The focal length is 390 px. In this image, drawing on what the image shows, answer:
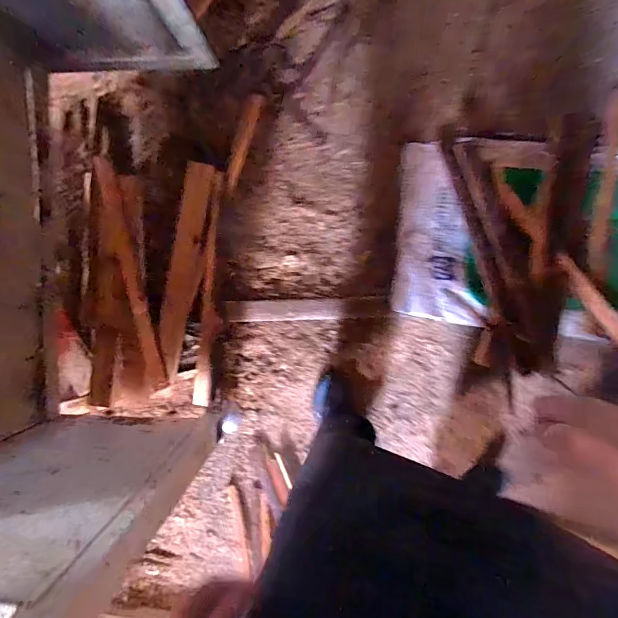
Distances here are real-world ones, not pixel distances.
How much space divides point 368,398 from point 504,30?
0.822 m

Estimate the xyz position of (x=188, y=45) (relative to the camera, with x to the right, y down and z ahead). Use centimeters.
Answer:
(-20.8, -45.7, 66.9)

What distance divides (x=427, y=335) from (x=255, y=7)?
0.791 metres

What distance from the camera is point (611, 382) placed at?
805 millimetres

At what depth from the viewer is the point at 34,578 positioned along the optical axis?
1.242ft

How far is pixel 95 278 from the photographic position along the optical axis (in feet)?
2.767

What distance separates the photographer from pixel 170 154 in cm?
85.7

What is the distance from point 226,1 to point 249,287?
0.597 meters

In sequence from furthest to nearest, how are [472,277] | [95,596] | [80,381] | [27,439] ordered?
1. [80,381]
2. [472,277]
3. [27,439]
4. [95,596]

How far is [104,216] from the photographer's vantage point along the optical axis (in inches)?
33.16

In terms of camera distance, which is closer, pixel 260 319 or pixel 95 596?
pixel 95 596

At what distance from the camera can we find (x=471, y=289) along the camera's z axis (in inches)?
31.67

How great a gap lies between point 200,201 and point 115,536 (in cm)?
62.2

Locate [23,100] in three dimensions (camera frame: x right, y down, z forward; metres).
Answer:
(-0.531, -0.386, 0.718)

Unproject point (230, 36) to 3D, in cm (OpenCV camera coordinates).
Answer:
(-16.5, -57.7, 81.9)

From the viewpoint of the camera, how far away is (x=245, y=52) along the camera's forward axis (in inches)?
32.43

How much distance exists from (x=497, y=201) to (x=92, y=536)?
0.867 m

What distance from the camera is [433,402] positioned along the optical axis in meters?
0.867

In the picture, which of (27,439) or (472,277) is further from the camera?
(472,277)

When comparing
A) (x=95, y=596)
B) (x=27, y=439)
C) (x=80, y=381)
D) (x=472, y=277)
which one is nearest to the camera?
(x=95, y=596)

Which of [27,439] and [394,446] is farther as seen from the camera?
[394,446]

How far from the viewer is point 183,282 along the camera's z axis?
2.795ft

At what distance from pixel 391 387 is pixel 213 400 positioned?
15.78 inches
